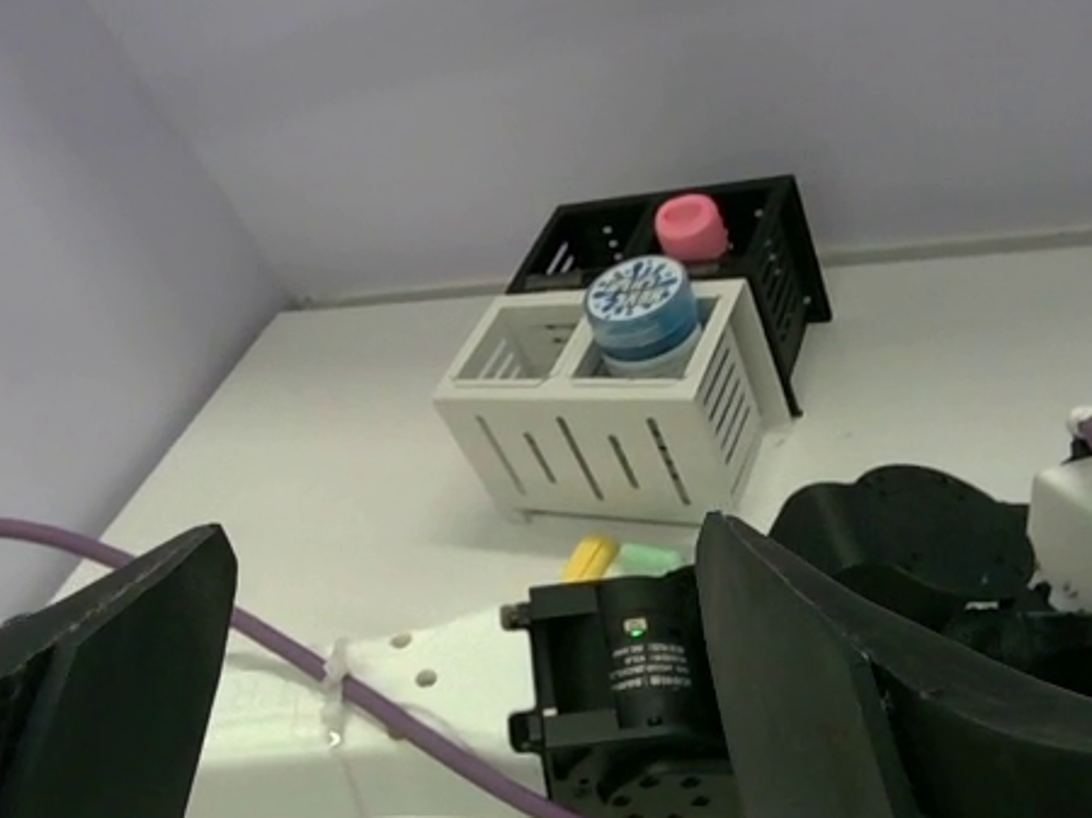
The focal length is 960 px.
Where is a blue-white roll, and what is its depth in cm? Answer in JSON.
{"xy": [641, 309], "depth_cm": 54.3}
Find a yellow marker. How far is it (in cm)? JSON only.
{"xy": [593, 559], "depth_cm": 63.1}
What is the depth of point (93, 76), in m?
0.955
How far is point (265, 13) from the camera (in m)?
0.873
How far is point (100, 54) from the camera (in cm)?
96.2
